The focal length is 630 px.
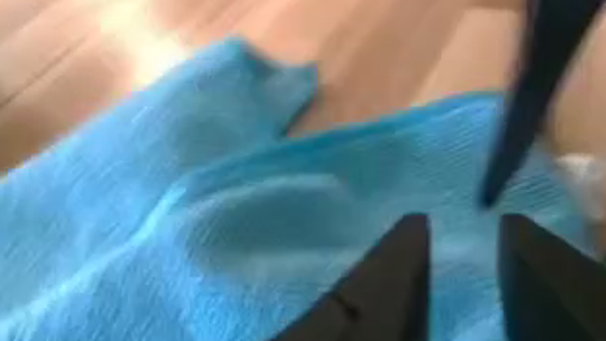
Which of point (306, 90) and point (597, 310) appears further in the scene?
point (306, 90)

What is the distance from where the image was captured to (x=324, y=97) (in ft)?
0.821

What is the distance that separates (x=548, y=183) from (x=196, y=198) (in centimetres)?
10.8

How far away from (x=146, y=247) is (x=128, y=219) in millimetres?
27

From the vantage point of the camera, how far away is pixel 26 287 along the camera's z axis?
216 millimetres

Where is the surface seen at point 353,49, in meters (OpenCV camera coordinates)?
(0.022, -0.052, 0.268)

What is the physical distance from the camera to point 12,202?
0.233 meters

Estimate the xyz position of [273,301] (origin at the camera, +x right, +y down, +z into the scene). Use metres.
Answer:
(-0.007, 0.034, 0.172)

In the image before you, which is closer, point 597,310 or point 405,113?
point 597,310

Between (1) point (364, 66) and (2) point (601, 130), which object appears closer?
(2) point (601, 130)

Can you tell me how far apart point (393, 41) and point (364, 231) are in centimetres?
10.5

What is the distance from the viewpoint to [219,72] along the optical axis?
236 millimetres

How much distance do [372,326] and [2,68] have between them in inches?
12.01

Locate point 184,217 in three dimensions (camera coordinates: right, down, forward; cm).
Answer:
(-3.3, 1.3, 19.1)

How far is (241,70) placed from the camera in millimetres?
240

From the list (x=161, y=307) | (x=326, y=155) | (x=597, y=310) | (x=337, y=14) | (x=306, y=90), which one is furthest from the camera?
(x=337, y=14)

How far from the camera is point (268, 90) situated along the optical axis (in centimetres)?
24.6

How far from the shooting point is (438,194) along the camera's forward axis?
196 millimetres

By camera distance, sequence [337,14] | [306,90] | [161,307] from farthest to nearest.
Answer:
[337,14] → [306,90] → [161,307]

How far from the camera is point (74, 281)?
0.197 metres

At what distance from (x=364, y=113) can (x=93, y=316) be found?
4.45 inches

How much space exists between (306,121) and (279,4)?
0.301 ft

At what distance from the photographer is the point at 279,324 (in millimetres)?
168
